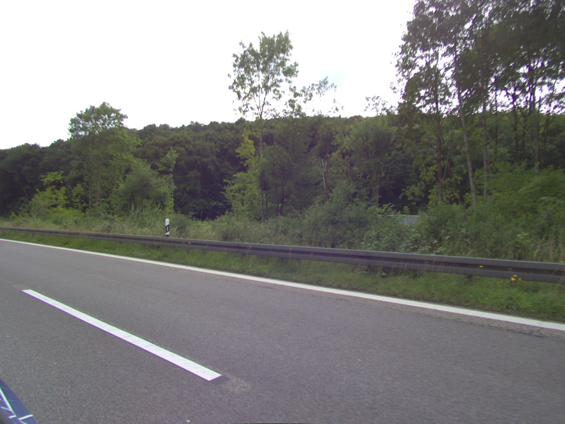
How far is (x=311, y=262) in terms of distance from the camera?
8353 mm

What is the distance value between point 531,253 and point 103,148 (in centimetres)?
5691

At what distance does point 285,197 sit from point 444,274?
21273 mm

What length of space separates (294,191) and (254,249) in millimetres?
17092

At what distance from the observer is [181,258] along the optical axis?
1131cm

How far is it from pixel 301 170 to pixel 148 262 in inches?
734

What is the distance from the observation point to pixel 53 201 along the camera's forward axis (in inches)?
2154

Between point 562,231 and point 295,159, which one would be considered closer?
point 562,231

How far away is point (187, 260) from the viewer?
10.9 m

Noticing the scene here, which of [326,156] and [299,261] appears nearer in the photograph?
[299,261]

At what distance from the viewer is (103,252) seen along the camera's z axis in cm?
1459

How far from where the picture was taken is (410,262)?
22.5ft

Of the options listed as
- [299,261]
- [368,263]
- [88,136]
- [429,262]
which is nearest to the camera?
[429,262]

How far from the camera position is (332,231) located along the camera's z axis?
10.6 meters

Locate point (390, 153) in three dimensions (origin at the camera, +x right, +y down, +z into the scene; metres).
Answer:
(8.09, -4.24, 26.46)

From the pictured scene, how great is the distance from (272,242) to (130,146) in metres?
49.9

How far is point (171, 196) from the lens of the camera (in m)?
43.7

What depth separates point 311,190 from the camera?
26.4 meters

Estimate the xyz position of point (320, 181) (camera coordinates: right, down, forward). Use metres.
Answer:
(3.01, -2.37, 28.17)

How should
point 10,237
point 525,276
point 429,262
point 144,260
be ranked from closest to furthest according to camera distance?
point 525,276, point 429,262, point 144,260, point 10,237

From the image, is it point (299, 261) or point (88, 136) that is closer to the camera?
point (299, 261)

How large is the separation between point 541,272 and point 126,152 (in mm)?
57212

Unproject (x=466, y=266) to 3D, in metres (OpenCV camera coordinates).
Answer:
(3.20, 0.92, 6.20)
